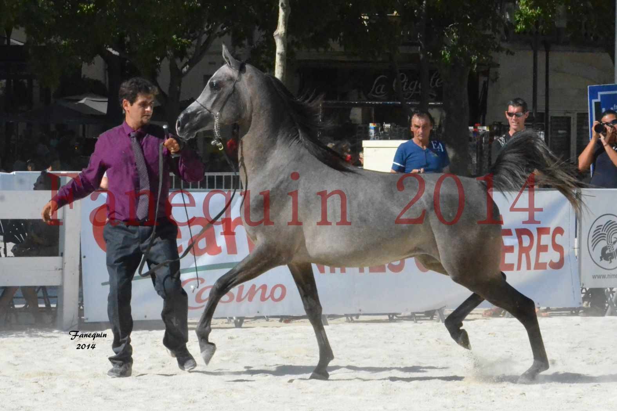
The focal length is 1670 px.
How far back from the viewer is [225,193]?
49.9ft

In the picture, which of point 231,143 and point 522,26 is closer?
point 231,143

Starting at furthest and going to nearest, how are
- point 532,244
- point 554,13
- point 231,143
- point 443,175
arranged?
point 554,13 > point 532,244 > point 231,143 > point 443,175

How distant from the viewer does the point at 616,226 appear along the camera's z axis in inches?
641

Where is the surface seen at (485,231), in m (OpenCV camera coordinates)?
(1.13, 0.16, 10.73)

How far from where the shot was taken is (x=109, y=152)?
36.8 ft

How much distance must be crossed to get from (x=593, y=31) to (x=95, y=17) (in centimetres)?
1050

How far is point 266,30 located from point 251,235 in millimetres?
22527

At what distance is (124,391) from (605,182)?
767cm

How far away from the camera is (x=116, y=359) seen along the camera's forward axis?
441 inches

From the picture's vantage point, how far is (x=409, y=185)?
11.0 meters

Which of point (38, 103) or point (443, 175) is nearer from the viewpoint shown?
point (443, 175)

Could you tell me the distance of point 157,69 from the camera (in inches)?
1578

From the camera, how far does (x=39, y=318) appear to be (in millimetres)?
15727

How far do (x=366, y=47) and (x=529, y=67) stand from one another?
13.5 metres

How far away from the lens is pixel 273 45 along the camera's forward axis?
32.9m

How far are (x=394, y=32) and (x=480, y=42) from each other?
2693 mm

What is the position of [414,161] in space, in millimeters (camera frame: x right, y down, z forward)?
(923, -380, 14555)

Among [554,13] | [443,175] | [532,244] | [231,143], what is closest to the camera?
[443,175]

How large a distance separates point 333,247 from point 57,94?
3237 cm

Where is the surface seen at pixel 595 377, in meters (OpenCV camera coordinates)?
(1.93, 1.15, 11.24)

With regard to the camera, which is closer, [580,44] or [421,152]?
[421,152]

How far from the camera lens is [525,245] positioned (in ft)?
52.5
